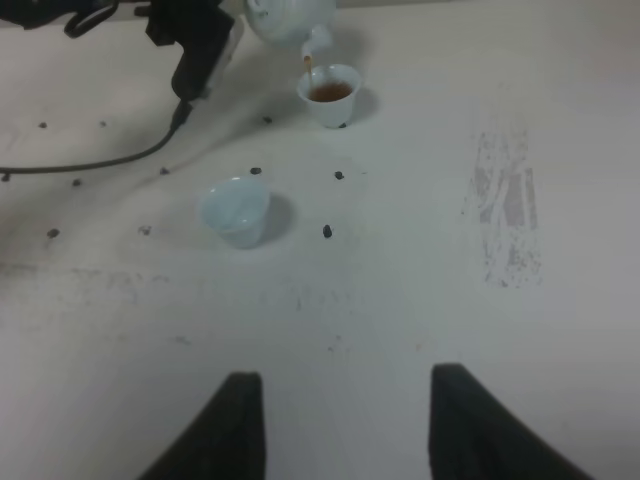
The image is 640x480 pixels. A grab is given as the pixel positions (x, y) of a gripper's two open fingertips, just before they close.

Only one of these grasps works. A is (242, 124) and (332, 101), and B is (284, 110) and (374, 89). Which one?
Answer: B

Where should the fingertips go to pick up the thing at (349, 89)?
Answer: [[290, 115], [375, 100]]

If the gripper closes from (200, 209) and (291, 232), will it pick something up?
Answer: Yes

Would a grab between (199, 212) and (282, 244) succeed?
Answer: Yes

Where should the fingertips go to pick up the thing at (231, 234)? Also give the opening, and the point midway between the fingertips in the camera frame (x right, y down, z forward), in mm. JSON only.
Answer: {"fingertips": [[194, 242], [288, 209]], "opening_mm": 80, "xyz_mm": [-62, -15, 485]}

